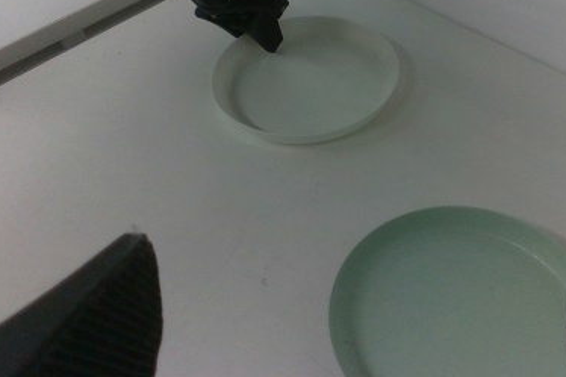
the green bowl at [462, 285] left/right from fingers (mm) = right: 91
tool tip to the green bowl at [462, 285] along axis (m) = 0.329
